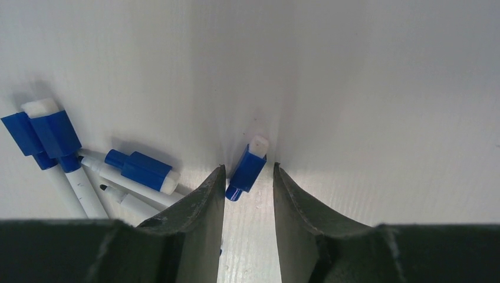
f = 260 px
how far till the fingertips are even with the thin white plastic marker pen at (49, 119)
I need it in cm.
The thin white plastic marker pen at (49, 119) is 1.2 cm ahead.
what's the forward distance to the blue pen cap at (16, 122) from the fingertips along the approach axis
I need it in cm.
Approx. 1.0 cm.
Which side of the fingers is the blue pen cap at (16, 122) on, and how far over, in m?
It comes to 0.122 m to the left.
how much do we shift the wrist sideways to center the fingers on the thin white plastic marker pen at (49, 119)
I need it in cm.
10.6 cm to the left or so.
